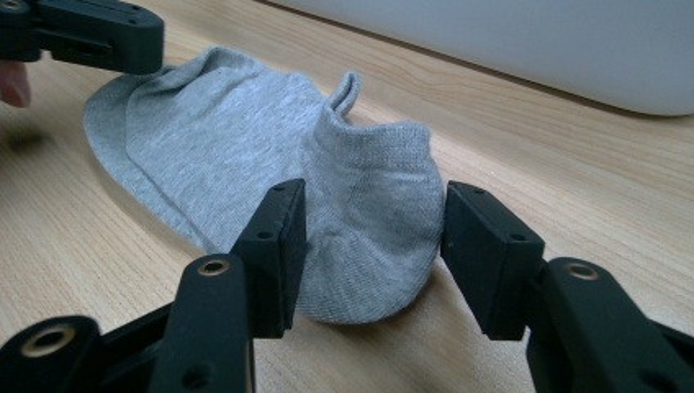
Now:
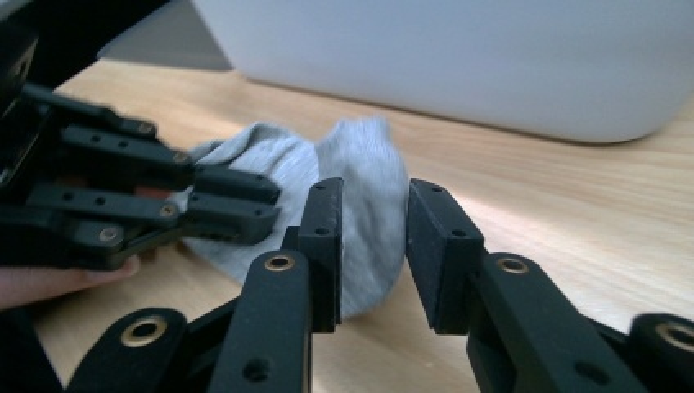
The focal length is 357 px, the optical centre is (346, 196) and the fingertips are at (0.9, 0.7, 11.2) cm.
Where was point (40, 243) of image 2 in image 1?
out of view
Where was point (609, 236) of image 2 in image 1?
[655, 221]
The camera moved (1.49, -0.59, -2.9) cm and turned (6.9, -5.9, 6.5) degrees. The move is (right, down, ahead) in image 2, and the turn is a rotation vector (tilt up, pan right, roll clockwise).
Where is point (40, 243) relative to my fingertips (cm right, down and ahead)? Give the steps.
In image 1: out of view, so can't triangulate
Depth ≈ 12.1 cm
Right of the camera = (x - centre x) · depth / focal length = (40 - 346) · 12.1 / 357 = -10.4 cm
Down from the camera = (y - centre y) · depth / focal length = (243 - 196) · 12.1 / 357 = 1.6 cm
From the fingertips = (right, down, depth) - fingertips = (-10.4, 1.6, 12.1) - (0.9, 0.7, 11.2) = (-11.3, 0.9, 0.9) cm
Would closing now pinch that exact spot? no
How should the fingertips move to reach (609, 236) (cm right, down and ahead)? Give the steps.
In image 1: (655, 221)
Lens distortion: small
With the camera's turn undone = (655, 221) rotated by (-6.9, 5.9, -6.5) degrees = (733, 228)
Shift in x = 733 - 609 = 124 px
Pixels from centre = 733 - 346 = 387 px
Depth = (focal length · move right - pixels from centre · move ahead) / shift = (357 · 1.49 - 387 · (-2.9)) / 124 = (531.93 - (-1122.3)) / 124 = 1654.23 / 124 = 13.3 cm
Right of the camera = (x - centre x) · depth / focal length = (609 - 346) · 13.3 / 357 = 9.8 cm
Down from the camera = (y - centre y) · depth / focal length = (236 - 196) · 13.3 / 357 = 1.5 cm
From the fingertips = (right, down, depth) - fingertips = (9.8, 1.5, 13.3) - (0.9, 0.7, 11.2) = (8.9, 0.8, 2.1) cm
Would closing now pinch that exact spot? no
